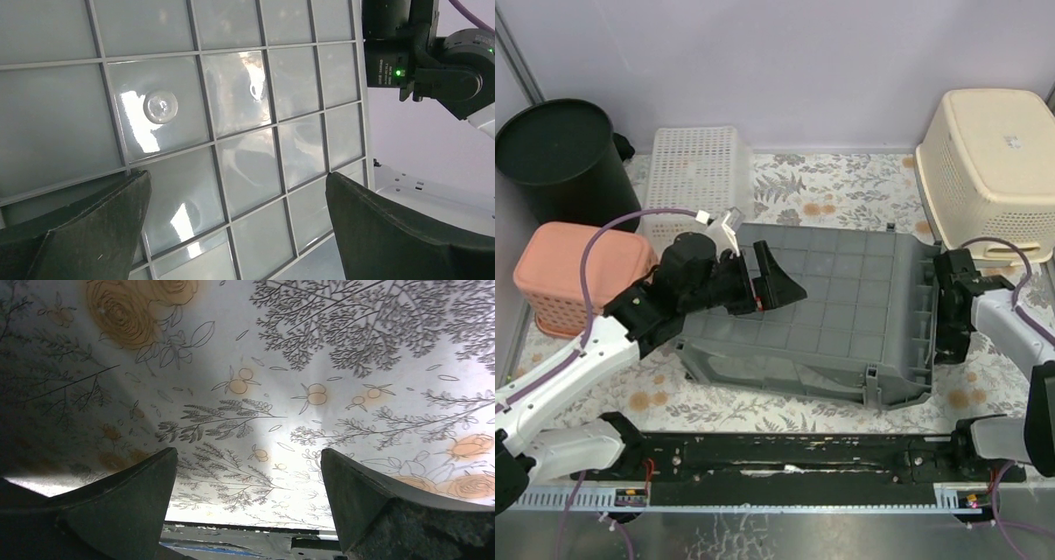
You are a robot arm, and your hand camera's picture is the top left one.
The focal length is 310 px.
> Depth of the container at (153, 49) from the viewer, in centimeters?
16.6 cm
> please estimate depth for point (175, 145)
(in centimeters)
17.7 cm
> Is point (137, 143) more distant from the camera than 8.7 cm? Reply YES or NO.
YES
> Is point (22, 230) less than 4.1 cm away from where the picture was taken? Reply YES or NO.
NO
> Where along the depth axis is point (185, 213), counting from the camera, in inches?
7.2 in
